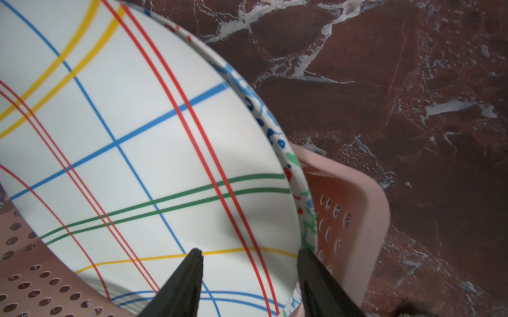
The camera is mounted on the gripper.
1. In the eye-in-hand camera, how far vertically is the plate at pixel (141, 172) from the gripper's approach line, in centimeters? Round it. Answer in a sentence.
In the gripper's frame, the plate at pixel (141, 172)'s up/down displacement from the approach line is 3 centimeters up.
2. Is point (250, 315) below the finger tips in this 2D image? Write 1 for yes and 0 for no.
1.
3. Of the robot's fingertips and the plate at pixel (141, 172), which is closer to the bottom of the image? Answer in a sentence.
The robot's fingertips are nearer the bottom of the image than the plate at pixel (141, 172).
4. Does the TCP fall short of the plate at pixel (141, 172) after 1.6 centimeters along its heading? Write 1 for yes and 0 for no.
1
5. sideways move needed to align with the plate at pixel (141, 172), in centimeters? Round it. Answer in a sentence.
I need to move sideways to line up with the plate at pixel (141, 172), and the move is 7 centimeters left.
